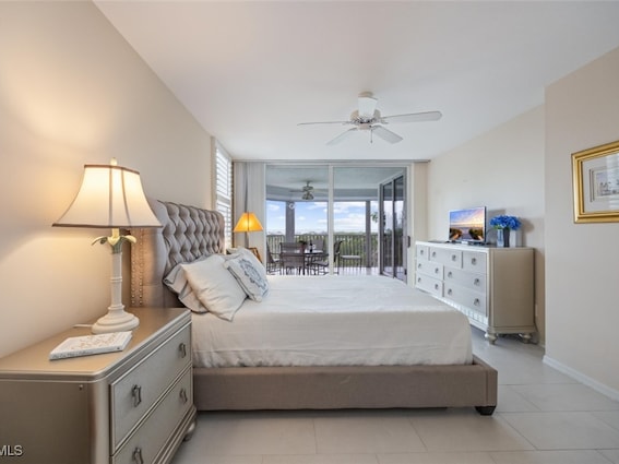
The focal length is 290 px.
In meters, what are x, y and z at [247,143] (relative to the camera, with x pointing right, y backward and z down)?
(-0.91, -4.15, -1.27)

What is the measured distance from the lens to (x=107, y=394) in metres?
0.94

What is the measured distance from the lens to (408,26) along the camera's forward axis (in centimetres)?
178

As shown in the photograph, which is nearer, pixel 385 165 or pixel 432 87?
pixel 432 87

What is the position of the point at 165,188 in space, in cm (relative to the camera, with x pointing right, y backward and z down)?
(-123, -241, -37)

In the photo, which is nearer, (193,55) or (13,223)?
(13,223)

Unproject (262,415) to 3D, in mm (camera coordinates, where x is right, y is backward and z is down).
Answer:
(-313, -1895, 1201)

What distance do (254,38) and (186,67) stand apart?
2.09ft

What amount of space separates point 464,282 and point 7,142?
13.0 ft

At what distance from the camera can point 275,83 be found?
7.86ft

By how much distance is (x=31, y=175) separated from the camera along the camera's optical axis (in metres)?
1.18

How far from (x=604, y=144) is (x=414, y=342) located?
201cm

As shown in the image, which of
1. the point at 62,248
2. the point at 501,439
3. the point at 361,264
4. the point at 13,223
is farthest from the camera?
the point at 361,264

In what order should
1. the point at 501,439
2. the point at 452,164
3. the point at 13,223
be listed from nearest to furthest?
the point at 13,223 → the point at 501,439 → the point at 452,164

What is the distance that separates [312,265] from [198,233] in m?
4.29

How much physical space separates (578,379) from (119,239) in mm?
3389

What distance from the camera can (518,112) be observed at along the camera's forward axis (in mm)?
3267

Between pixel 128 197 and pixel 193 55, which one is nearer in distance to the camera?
pixel 128 197

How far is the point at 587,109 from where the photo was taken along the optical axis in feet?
7.67

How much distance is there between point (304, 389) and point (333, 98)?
240 centimetres

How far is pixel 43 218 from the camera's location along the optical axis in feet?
4.05

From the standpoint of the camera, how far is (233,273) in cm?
226

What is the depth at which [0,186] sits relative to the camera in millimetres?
1049
